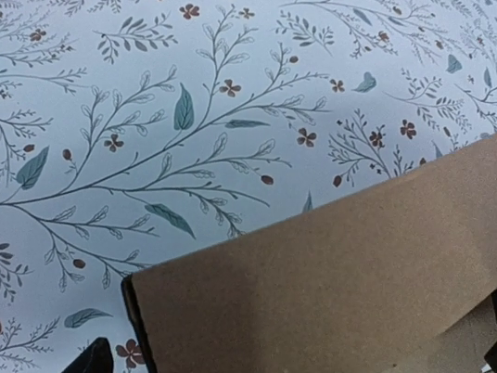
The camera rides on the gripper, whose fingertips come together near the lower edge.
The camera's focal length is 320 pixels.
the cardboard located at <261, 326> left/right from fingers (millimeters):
11 right
